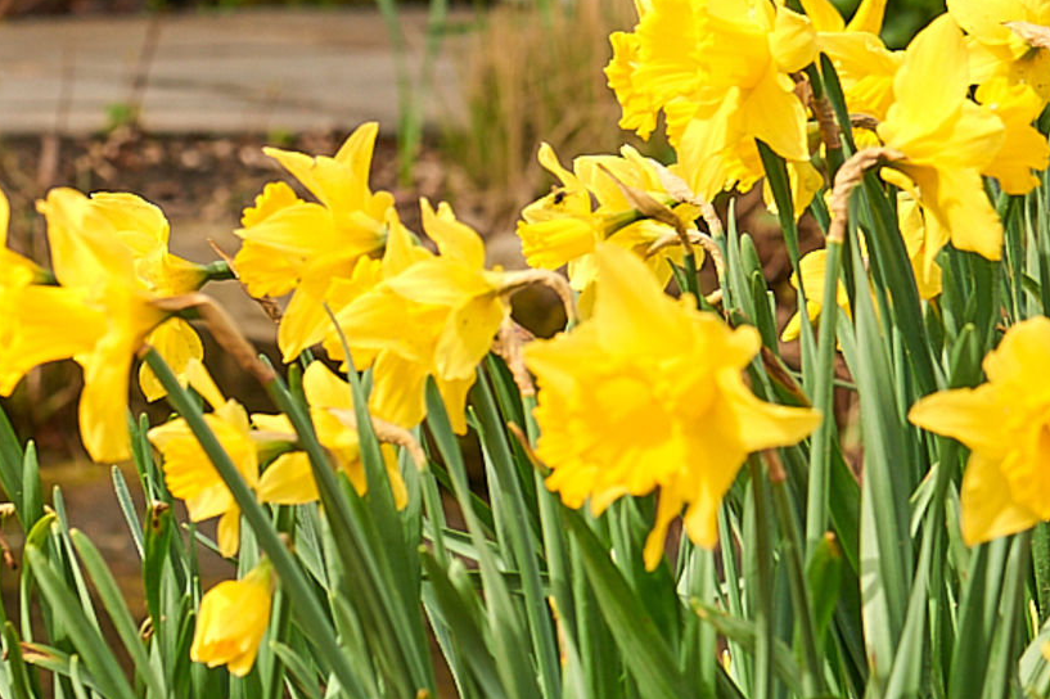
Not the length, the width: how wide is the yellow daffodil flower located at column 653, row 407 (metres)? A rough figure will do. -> about 0.07 m
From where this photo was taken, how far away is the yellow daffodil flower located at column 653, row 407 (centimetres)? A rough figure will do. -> about 129 cm
